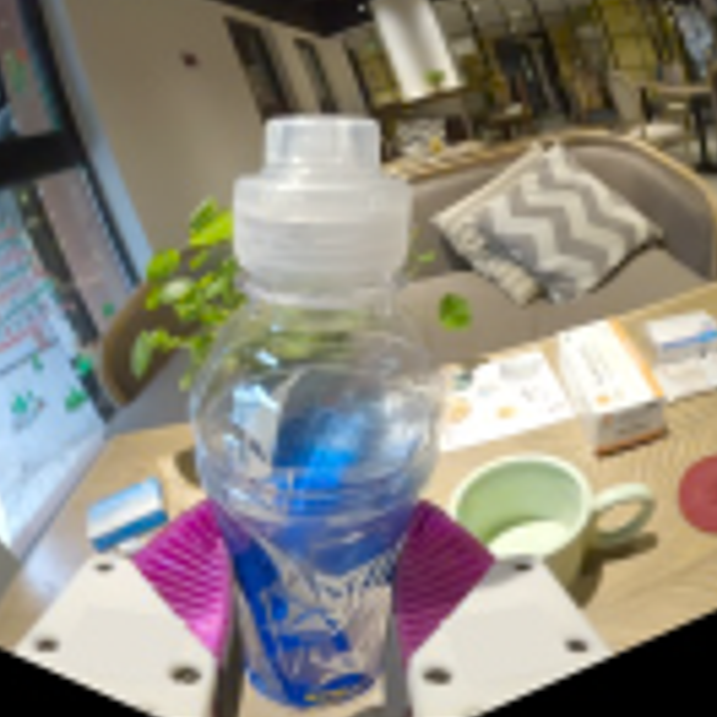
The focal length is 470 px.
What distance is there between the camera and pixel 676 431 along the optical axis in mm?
384

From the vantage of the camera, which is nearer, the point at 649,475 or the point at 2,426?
the point at 649,475

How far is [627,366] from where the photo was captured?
41.9 cm

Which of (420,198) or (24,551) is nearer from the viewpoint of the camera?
(24,551)

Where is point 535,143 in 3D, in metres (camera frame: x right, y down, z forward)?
(0.583, -0.668, 1.338)

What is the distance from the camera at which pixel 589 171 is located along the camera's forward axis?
126.9cm

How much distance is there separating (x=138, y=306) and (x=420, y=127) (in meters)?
2.990

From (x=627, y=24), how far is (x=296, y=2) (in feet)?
14.911

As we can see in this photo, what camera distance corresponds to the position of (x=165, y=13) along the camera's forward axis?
208.4cm

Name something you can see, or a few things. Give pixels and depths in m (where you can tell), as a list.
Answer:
- green plant (187,274)
- small pale green bowl (524,502): 0.355 m
- striped cushion (540,219): 1.177 m
- clear plastic water bottle (312,410)

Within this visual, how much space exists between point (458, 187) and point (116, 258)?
1.351 m

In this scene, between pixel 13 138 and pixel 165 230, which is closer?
pixel 13 138

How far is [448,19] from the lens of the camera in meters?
4.938

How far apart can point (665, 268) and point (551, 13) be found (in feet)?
19.319

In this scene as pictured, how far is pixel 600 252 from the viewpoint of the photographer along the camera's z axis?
3.652 ft

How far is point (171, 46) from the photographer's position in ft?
6.958

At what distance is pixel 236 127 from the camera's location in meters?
2.805

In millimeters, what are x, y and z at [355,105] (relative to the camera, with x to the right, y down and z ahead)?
(14, -3375, 5750)
